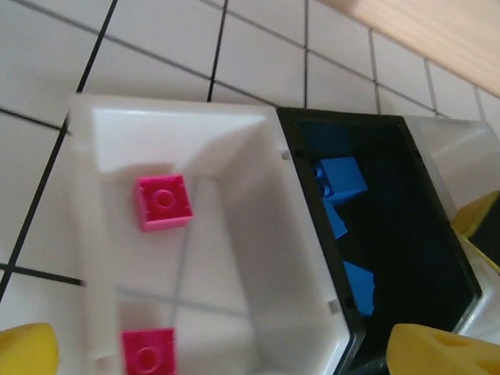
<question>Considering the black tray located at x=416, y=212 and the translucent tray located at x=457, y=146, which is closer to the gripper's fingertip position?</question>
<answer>the black tray</answer>
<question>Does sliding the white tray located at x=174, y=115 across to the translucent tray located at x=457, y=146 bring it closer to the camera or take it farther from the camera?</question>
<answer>farther</answer>
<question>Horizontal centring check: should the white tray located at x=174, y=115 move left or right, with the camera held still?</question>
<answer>right</answer>
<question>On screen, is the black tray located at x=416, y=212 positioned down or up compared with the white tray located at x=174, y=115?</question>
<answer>down</answer>
